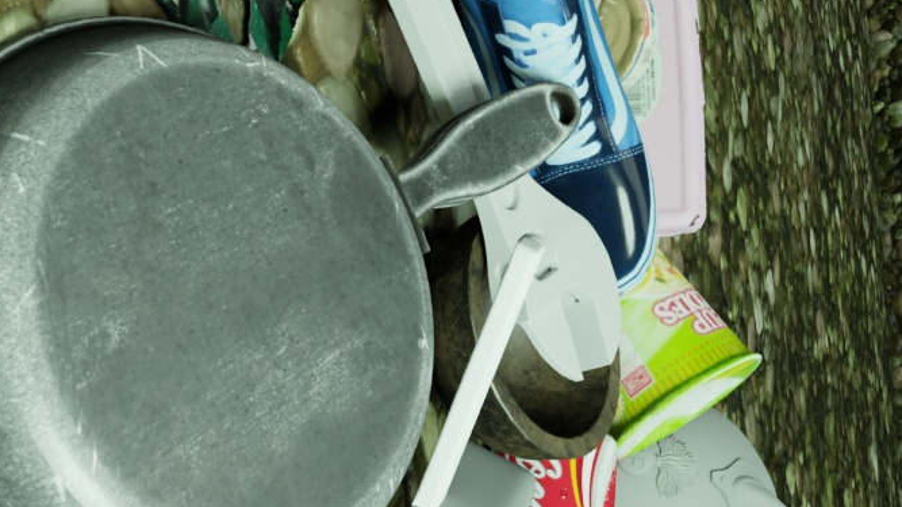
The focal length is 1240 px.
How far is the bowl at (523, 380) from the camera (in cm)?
58.7
